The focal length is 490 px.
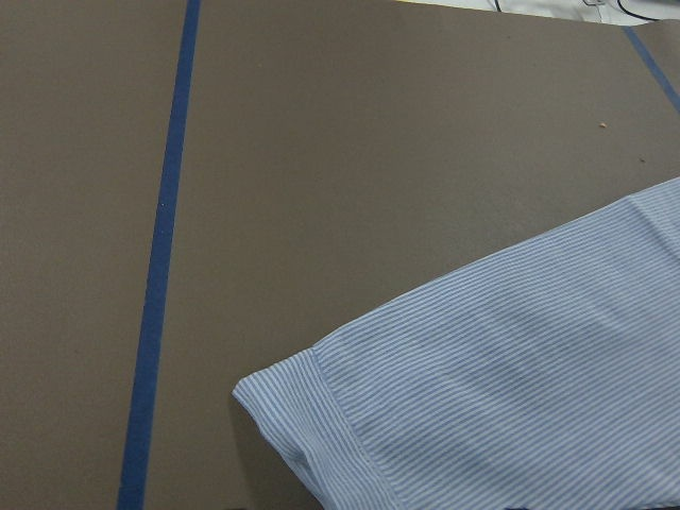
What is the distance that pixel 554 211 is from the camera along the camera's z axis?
318 millimetres

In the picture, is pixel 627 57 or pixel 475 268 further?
pixel 627 57

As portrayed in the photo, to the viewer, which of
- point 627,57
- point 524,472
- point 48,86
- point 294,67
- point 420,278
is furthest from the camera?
point 627,57

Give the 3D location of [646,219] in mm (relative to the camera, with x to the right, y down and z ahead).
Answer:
(201, -25, 324)

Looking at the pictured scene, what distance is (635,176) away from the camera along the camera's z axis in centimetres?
35.0

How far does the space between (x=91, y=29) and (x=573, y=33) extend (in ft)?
1.313

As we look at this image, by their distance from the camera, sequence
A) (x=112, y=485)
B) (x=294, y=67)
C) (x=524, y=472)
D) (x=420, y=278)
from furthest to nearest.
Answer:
(x=294, y=67), (x=420, y=278), (x=524, y=472), (x=112, y=485)

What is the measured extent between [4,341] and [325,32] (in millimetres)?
305

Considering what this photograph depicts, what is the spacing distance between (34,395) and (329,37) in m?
0.314

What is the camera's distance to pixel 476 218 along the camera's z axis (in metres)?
0.305

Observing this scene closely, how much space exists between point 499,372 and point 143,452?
169mm

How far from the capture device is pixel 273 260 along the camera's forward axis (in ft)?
0.870

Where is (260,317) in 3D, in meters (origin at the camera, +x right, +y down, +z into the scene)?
(-0.040, 0.030, 0.246)

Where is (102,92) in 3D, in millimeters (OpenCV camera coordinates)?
(-151, -105, 314)

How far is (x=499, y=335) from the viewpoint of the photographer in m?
0.260

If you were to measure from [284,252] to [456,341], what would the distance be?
10.2 cm

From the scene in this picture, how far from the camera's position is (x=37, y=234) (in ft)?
0.828

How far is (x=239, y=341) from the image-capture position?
0.779ft

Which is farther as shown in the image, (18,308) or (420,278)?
(420,278)

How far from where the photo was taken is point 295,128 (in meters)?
0.324

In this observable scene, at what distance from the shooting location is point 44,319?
0.750 feet

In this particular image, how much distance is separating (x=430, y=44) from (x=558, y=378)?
11.09 inches

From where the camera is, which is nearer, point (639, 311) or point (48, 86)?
point (639, 311)
